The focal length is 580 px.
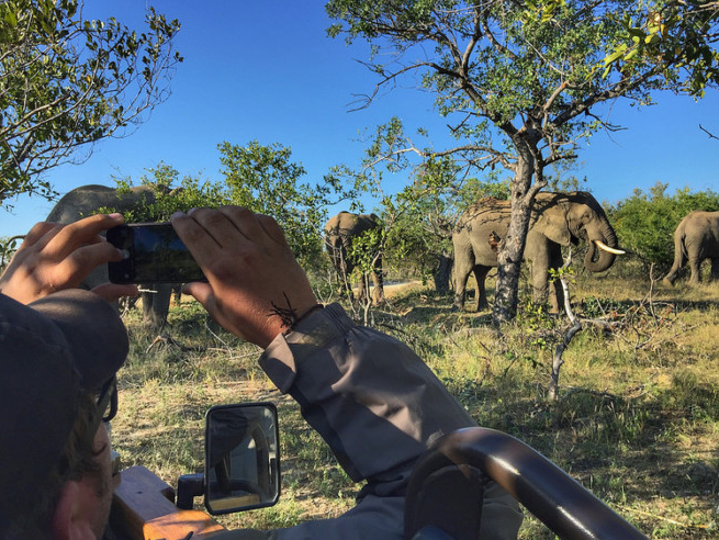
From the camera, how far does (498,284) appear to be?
9185 millimetres

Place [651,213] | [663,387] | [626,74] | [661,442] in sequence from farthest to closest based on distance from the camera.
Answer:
[651,213] → [626,74] → [663,387] → [661,442]

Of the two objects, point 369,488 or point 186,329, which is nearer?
point 369,488

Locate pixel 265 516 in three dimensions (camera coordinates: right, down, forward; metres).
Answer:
(-0.53, 1.38, 3.30)

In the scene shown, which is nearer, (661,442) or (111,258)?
(111,258)

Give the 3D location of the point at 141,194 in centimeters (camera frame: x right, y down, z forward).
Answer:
(-359, -124, 960)

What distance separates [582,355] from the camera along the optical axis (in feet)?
19.9

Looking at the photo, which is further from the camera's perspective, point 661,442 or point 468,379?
point 468,379

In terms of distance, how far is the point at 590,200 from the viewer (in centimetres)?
1045

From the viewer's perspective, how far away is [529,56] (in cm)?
790

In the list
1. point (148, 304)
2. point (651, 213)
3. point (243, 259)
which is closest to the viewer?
point (243, 259)

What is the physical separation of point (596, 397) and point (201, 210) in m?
4.55

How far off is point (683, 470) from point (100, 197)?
8453 millimetres

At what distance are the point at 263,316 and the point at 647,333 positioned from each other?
580cm

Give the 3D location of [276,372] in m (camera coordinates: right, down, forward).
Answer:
(-0.13, 0.16, 0.91)

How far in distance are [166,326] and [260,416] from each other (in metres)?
8.59

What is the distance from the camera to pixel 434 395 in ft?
3.06

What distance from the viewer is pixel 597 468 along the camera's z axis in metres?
3.73

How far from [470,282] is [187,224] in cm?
1742

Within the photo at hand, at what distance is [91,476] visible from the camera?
65cm

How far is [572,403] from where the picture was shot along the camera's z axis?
4700 millimetres

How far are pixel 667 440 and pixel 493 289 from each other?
37.3ft

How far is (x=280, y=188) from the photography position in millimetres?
6445
